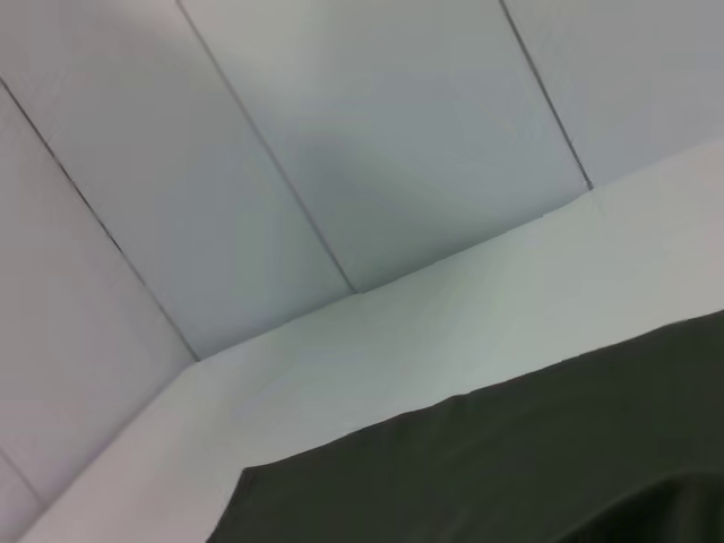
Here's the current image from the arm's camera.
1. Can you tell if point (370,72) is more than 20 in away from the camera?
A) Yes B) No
A) Yes
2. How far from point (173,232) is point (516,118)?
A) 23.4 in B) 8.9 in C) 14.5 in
A) 23.4 in
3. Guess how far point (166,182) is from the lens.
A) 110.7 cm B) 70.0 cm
A) 110.7 cm
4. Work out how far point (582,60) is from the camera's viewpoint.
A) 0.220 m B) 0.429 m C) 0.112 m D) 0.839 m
D) 0.839 m
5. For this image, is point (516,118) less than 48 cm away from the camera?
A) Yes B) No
B) No
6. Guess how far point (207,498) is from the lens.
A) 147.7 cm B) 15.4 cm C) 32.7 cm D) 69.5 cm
D) 69.5 cm
